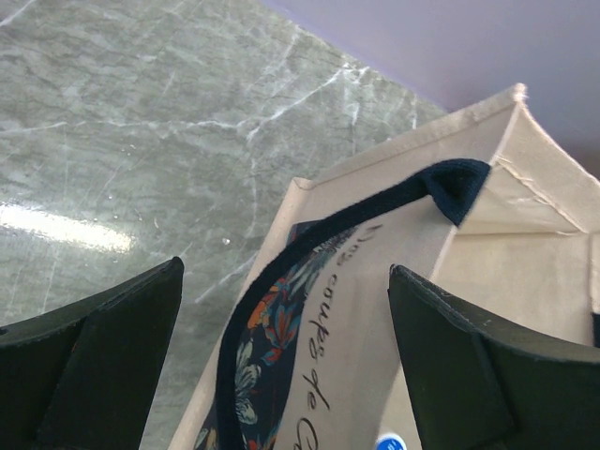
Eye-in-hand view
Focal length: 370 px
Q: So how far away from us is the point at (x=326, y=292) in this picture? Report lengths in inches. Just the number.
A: 8.6
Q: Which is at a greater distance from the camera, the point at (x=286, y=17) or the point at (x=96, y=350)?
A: point at (x=286, y=17)
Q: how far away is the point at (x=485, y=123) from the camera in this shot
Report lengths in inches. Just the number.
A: 7.9
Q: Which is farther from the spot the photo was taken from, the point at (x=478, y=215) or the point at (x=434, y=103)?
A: point at (x=434, y=103)
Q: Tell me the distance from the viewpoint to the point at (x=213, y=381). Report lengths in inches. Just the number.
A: 13.7
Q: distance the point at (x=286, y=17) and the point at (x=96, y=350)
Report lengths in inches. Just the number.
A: 17.3
